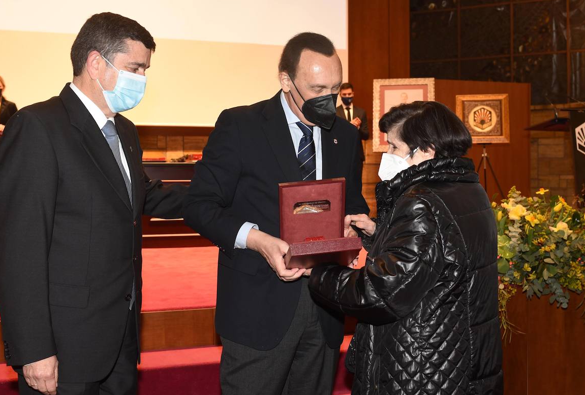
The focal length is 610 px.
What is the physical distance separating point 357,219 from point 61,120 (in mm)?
979

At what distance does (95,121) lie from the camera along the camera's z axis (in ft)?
5.73

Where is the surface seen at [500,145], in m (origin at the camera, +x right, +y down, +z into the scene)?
(2.67, -0.67, 7.95)

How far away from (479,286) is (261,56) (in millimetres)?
5023

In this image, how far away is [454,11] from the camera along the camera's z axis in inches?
449

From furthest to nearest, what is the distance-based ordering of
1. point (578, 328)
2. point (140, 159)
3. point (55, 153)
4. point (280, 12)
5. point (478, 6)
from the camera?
point (478, 6)
point (280, 12)
point (578, 328)
point (140, 159)
point (55, 153)

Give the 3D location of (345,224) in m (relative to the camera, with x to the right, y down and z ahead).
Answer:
(0.18, 0.09, 2.06)

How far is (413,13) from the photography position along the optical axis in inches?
462

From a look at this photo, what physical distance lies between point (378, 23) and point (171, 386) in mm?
6136

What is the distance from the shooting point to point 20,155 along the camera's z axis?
1544mm

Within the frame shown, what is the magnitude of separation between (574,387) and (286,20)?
13.7 feet

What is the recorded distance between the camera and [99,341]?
5.58 ft

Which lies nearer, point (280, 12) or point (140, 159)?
point (140, 159)

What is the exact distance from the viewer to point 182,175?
6.66 metres

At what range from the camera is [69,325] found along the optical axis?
165 centimetres

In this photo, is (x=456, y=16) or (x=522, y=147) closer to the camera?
(x=522, y=147)

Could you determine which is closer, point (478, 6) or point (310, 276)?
point (310, 276)

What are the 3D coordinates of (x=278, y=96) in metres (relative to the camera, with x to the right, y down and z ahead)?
(-0.05, -0.33, 2.03)

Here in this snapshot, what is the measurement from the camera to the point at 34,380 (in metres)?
1.55

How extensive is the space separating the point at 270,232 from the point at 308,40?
23.8 inches

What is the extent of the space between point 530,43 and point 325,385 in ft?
33.4

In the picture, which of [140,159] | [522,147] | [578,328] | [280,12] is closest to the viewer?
[140,159]

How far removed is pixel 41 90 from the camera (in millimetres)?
6262
